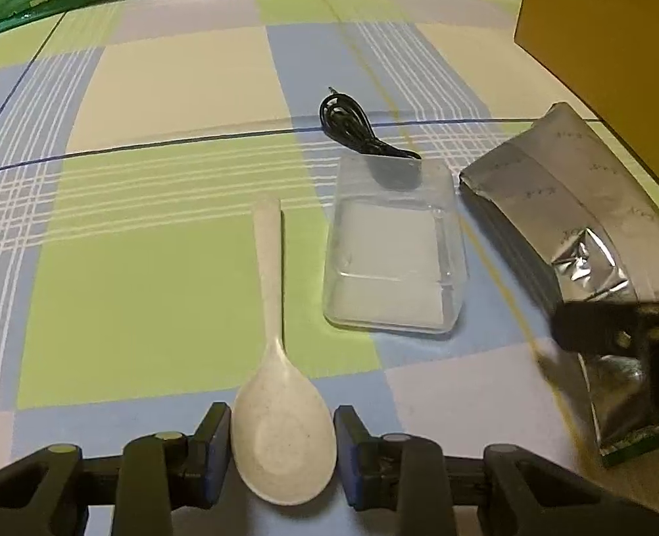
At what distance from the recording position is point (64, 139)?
0.930 ft

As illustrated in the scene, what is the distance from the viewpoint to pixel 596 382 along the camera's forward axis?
0.162m

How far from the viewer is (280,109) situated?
31.5cm

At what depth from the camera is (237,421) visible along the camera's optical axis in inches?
5.96

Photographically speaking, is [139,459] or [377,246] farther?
[377,246]

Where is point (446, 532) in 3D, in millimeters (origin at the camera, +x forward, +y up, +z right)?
(66, -40, 19)

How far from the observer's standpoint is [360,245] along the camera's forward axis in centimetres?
23.8

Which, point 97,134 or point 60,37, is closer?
point 97,134

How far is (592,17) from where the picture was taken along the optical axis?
32.7 cm

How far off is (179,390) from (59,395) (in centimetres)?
5.1

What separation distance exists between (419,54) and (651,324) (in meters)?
0.337

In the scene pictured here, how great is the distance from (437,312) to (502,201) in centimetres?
6.1

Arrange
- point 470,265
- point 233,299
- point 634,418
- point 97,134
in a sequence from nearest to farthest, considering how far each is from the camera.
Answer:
point 634,418, point 233,299, point 470,265, point 97,134

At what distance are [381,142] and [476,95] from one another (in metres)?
0.121

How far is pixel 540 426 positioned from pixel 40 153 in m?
0.320

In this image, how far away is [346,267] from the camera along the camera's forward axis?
0.227 m

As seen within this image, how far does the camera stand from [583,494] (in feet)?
0.242

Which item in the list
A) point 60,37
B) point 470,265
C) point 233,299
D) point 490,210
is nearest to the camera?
point 233,299

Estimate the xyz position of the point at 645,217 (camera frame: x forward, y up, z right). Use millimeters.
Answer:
(186, 24, 141)

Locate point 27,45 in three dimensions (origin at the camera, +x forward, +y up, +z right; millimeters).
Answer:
(390, 231, -295)

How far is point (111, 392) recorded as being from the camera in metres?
0.174

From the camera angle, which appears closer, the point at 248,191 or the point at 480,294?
the point at 480,294

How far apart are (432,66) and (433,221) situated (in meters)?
0.193
